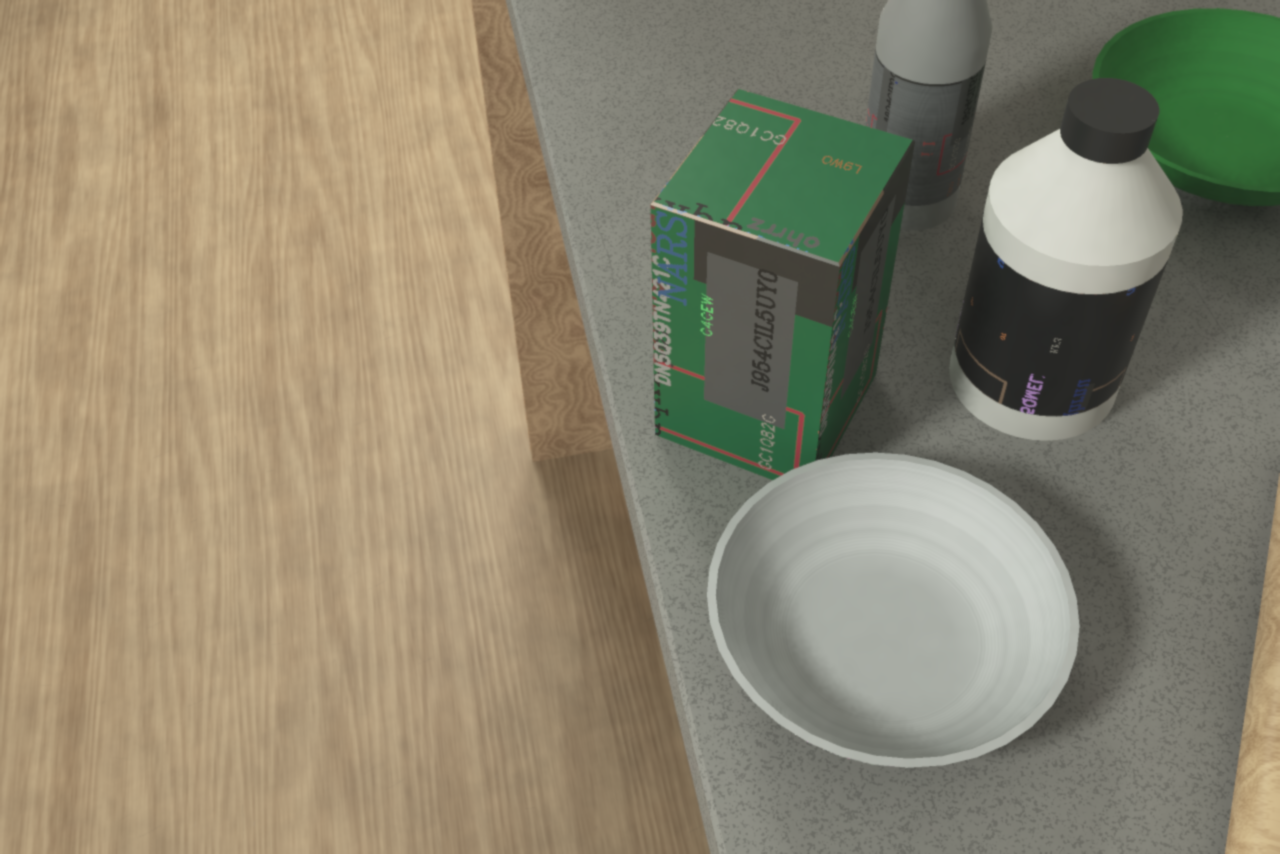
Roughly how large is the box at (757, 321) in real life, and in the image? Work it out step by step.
Actual size ≈ 14.0 cm
Opposite edges: (734, 464), (794, 105)
Size in the image = √((794 - 734)² + (464 - 105)²) = 364 px
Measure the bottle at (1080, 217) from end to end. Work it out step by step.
Actual size ≈ 14.5 cm
Opposite edges: (1002, 431), (1130, 82)
Size in the image = √((1130 - 1002)² + (431 - 82)²) = 372 px
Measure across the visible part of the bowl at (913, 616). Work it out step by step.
Actual size ≈ 12.5 cm
Opposite edges: (715, 551), (1070, 669)
Size in the image = √((1070 - 715)² + (669 - 551)²) = 374 px
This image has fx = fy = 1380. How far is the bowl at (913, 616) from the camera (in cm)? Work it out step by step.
Depth = focal length × actual size / size in the image = 1380 × 12.5 / 374 = 46.1 cm
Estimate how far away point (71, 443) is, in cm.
149.0
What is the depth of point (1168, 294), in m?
0.601
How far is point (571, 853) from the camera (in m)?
1.188
